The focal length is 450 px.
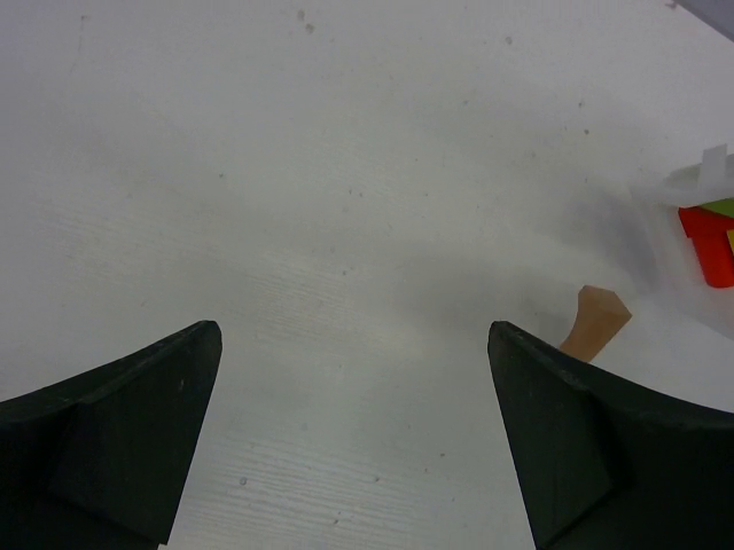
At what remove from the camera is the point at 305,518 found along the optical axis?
0.899 feet

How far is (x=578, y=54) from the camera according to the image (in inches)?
16.44

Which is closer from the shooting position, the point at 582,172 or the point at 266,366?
the point at 266,366

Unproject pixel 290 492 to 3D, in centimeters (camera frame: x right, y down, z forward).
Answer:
(-5.1, 13.1, 27.3)

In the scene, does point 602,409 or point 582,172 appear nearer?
point 602,409

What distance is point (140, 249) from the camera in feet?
0.860

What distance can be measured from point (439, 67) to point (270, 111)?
0.147 meters

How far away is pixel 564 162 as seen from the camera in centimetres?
39.1

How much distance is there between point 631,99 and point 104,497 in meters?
0.513

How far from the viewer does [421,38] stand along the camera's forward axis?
356 millimetres

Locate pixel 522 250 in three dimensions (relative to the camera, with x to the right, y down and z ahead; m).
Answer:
(0.120, -0.023, 0.361)

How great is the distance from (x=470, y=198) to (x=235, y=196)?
0.177 metres

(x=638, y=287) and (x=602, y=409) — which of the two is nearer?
(x=602, y=409)

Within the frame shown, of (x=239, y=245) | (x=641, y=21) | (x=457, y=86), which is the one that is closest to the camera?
(x=239, y=245)

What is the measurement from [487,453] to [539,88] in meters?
0.311

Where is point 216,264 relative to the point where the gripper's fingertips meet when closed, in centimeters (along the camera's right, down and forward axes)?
(-9.0, -3.3, 12.8)

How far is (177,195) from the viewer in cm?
27.4

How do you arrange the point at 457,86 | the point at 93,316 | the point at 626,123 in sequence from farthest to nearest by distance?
the point at 626,123 > the point at 457,86 > the point at 93,316

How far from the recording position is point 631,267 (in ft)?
1.320

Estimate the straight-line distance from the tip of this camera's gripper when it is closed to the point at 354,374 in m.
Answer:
0.155

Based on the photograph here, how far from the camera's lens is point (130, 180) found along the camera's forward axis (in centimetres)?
26.6

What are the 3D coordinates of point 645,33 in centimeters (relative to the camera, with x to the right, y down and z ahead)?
(28.0, -25.3, 45.7)

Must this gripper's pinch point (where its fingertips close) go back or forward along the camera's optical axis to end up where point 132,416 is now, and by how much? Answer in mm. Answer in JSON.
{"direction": "back", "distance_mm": 52}

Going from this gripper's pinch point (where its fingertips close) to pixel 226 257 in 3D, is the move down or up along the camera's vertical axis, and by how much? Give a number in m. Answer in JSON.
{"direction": "up", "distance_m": 0.038}

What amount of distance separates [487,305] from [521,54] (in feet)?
0.749

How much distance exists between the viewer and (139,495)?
0.324ft

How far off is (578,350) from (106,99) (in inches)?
15.10
